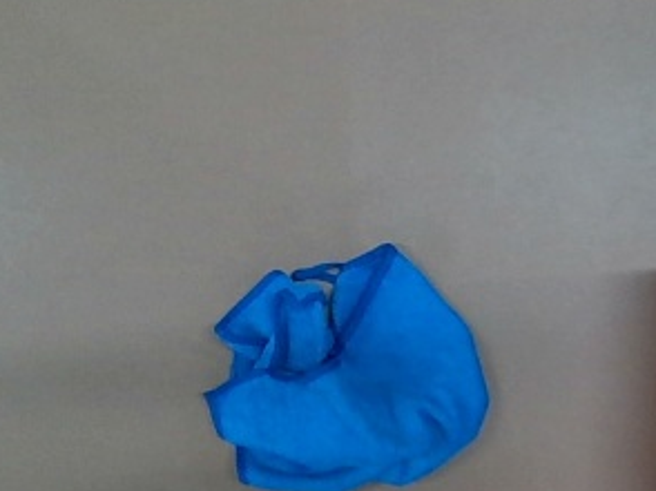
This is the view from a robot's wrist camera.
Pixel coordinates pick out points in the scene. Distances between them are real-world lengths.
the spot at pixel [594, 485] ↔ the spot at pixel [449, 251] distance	16.7 centimeters
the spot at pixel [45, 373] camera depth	54.9 centimeters
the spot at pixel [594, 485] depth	49.4 centimeters
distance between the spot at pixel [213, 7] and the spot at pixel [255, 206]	11.5 centimeters
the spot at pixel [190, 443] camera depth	53.5 centimeters
